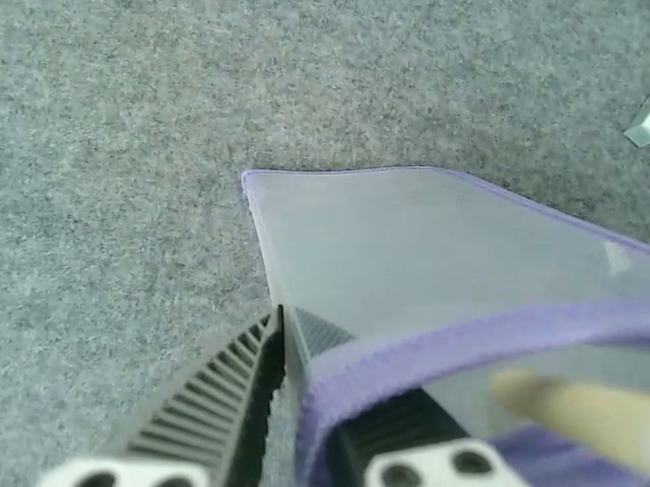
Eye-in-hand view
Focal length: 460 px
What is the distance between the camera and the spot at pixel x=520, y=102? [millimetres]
Close to 308 mm.
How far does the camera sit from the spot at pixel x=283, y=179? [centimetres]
About 27.9 cm.
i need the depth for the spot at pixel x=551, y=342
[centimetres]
It's roughly 10.2 cm from the lens.
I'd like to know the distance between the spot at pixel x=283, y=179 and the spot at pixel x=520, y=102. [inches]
I get 6.6 in.
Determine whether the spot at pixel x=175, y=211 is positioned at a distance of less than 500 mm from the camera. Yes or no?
yes
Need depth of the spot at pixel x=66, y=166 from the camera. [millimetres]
The camera is 268 mm from the spot at pixel x=66, y=166.
